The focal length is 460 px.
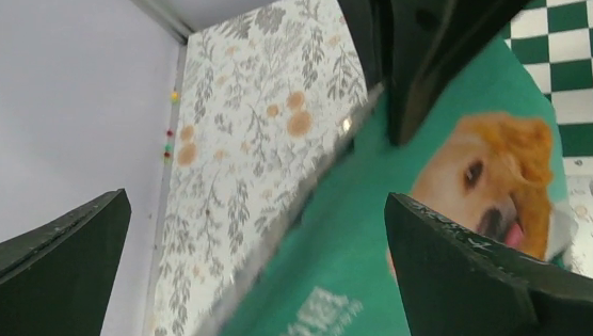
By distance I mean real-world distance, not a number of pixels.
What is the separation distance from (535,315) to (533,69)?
1.700 feet

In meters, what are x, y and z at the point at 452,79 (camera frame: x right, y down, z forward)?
(0.059, -0.034, 0.178)

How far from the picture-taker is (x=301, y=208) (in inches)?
6.69

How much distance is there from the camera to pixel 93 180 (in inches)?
24.93

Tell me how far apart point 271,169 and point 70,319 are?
0.539 m

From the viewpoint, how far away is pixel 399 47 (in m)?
0.143

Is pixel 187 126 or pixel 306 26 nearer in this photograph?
pixel 306 26

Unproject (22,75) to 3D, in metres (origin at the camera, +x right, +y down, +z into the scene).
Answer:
(-0.352, -0.119, 0.556)

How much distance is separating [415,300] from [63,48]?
646 mm

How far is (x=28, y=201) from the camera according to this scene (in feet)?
1.761

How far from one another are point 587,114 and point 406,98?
0.411 metres

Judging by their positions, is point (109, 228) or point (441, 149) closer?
point (109, 228)

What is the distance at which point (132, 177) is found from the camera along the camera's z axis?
0.704 metres

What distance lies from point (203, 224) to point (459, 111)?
20.23 inches

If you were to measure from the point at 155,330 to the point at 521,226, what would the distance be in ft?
1.757

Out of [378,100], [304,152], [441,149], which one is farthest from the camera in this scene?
[304,152]

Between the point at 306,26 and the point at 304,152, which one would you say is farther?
the point at 306,26

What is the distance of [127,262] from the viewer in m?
0.665

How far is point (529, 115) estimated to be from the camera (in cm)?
23.0

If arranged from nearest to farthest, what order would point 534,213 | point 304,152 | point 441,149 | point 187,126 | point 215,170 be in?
point 441,149, point 534,213, point 304,152, point 215,170, point 187,126

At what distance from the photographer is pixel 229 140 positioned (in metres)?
0.700

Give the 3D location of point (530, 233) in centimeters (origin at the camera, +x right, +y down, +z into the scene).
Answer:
(12.8, 3.5, 26.2)

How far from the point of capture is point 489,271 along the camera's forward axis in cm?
8.9
